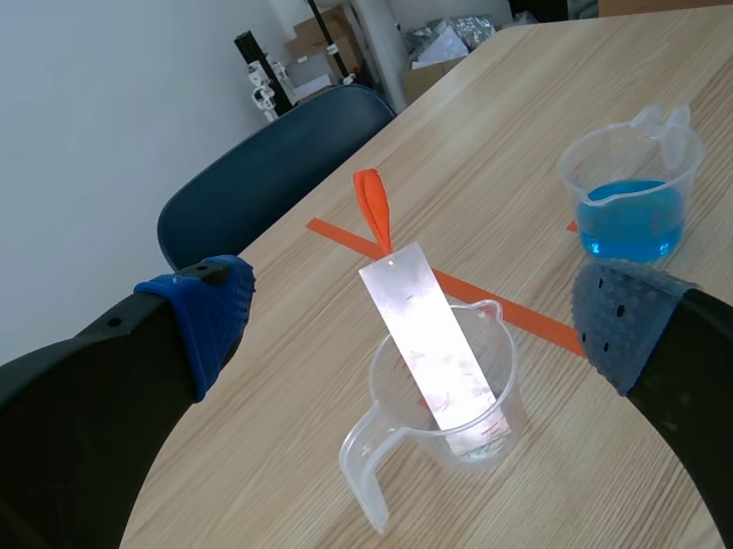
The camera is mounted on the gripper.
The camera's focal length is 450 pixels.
**Compared with the spot at (x=679, y=84), is the spot at (x=39, y=164) closer to the camera?**
no

**camera to the spot at (x=368, y=353) distance pls
Give it in mm. A rough figure will do.**
418

**What's the camera depth reading for the spot at (x=81, y=299) in mm? A rough figure will do.**
1097

**Tell me the distance from the viewpoint to the spot at (x=76, y=173). Give it in mm. A rough figure will do.**
1131

**Is the spot at (x=406, y=236) farther from the camera than the spot at (x=49, y=318), or is it the other way around?**
spot at (x=49, y=318)

